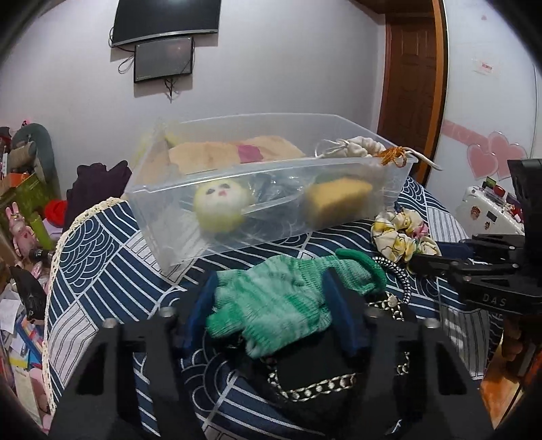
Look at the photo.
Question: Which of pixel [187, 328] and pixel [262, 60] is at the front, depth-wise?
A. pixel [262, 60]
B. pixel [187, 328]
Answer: B. pixel [187, 328]

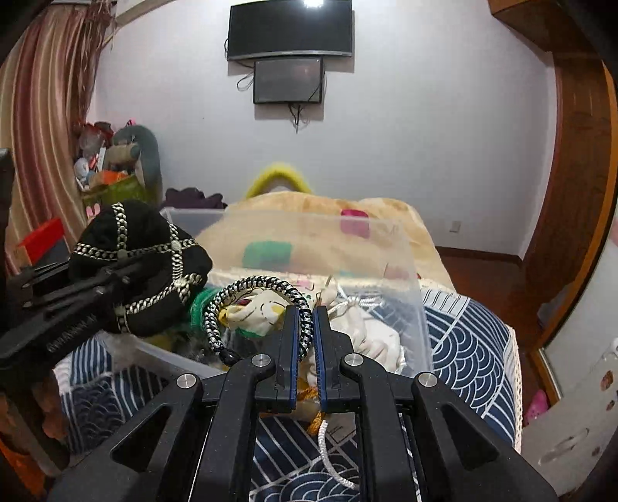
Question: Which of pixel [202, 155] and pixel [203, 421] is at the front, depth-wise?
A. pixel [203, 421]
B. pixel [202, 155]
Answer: A. pixel [203, 421]

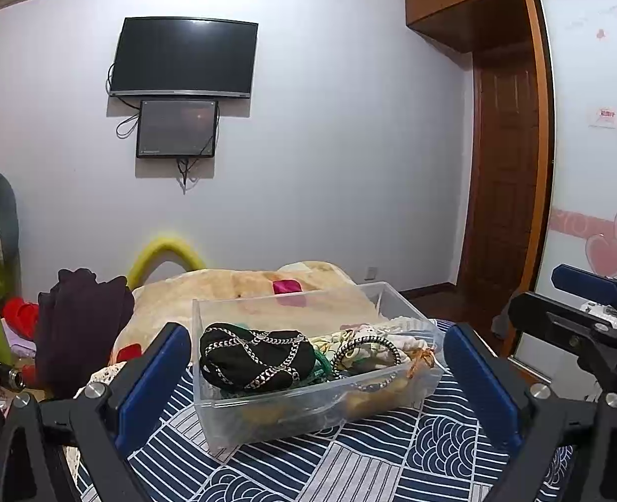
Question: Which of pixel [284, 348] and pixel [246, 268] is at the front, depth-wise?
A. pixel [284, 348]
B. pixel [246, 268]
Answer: A. pixel [284, 348]

